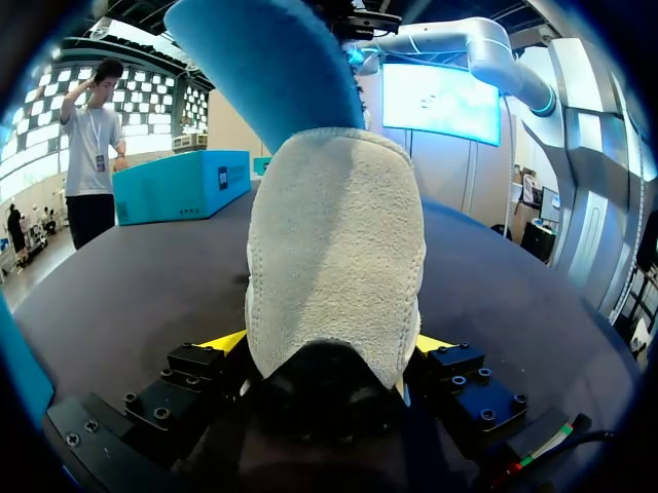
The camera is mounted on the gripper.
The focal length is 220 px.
lens-to-surface at <168, 219> distance:
38.1 cm
viewer distance to the surface at <228, 115>:
201.8 cm
further back: the surface at <177, 147> or the surface at <242, 341>:
The surface at <177, 147>
closer one (the surface at <441, 102>, the surface at <262, 224>):
The surface at <262, 224>
the surface at <262, 224> to the surface at <242, 341> dist:
6.2 cm
